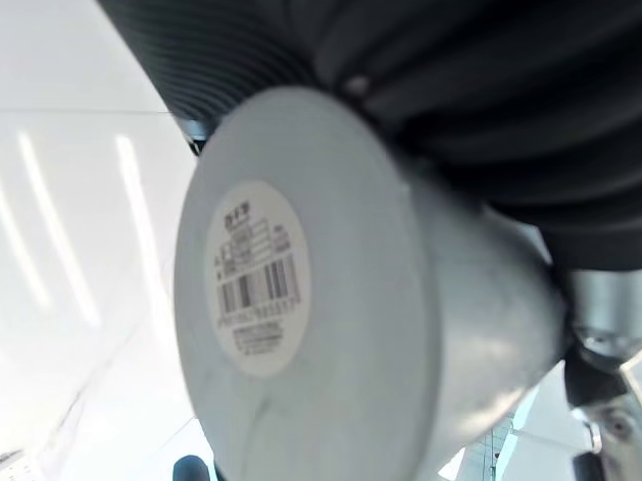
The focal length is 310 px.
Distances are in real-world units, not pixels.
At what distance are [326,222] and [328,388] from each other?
0.04 meters

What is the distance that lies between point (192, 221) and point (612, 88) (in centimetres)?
9.1

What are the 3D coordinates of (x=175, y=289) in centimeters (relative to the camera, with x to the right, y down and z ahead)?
(-4.4, 1.5, 9.4)

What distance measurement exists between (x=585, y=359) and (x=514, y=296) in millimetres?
34

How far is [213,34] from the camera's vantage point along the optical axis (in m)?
0.07

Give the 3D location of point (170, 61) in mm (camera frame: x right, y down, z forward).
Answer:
(-34, -41, 73)

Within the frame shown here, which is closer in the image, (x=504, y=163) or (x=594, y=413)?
(x=504, y=163)

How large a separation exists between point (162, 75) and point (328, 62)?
0.145ft

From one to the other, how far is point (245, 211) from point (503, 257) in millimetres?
57

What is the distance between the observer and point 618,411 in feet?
0.24

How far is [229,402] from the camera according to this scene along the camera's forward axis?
0.08 m

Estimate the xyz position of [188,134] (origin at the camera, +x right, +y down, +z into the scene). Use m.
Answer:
(-0.038, -0.031, 0.091)

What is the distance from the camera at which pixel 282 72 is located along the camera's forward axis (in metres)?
0.07

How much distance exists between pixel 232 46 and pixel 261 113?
0.55 inches

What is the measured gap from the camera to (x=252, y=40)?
0.06 m

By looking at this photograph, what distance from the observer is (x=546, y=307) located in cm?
6.8

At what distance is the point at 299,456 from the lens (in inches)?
2.52

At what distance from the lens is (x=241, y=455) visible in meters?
0.07

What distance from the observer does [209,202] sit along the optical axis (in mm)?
80
